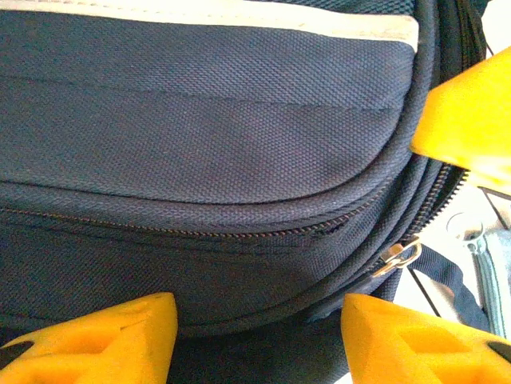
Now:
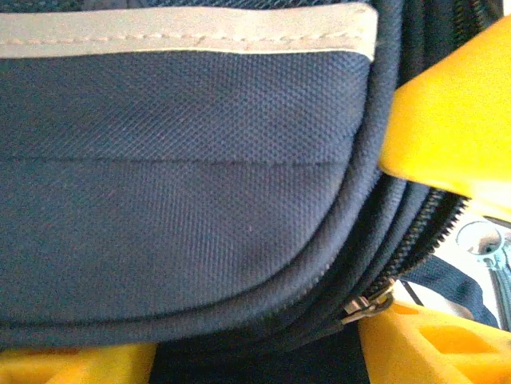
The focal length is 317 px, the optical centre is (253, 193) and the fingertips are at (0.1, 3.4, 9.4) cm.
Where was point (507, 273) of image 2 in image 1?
[487, 257]
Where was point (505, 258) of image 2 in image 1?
[485, 244]
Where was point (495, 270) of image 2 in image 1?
[477, 254]
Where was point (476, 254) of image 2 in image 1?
[462, 240]
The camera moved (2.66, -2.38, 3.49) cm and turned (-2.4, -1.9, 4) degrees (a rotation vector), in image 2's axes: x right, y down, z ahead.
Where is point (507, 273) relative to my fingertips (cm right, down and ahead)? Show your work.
Match in image 1: (487, 257)
Lens distortion: small
With the camera's turn undone = (487, 257) rotated by (2.4, 1.9, -4) degrees = (506, 228)
Shift in y = 228 - 273 = -45 px
Pixels from centre = 228 - 193 = 35 px
Depth = (focal length * move down - pixels from centre * move ahead) / shift = (317 * (-2.38) - 35 * 3.49) / (-45) = (-754.46 - 122.15) / (-45) = -876.61 / (-45) = 19.5 cm
Right of the camera: about 15.8 cm
Down from the camera: about 4.9 cm
From the fingertips = (right, down, depth) - fingertips = (15.8, 4.9, 19.5) - (0.1, 3.4, 9.4) = (15.7, 1.5, 10.1) cm
If I closed now, would that point be between the fingertips? no
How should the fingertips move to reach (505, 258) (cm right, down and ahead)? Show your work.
Match in image 1: (485, 244)
Lens distortion: small
With the camera's turn undone = (485, 244) rotated by (2.4, 1.9, -4) degrees = (503, 215)
Shift in y = 215 - 258 = -43 px
Pixels from centre = 215 - 193 = 22 px
Depth = (focal length * move down - pixels from centre * move ahead) / shift = (317 * (-2.38) - 22 * 3.49) / (-43) = (-754.46 - 76.78) / (-43) = -831.24 / (-43) = 19.3 cm
Right of the camera: about 15.5 cm
Down from the camera: about 4.0 cm
From the fingertips = (right, down, depth) - fingertips = (15.5, 4.0, 19.3) - (0.1, 3.4, 9.4) = (15.4, 0.6, 9.9) cm
If I closed now, would that point be between the fingertips? no
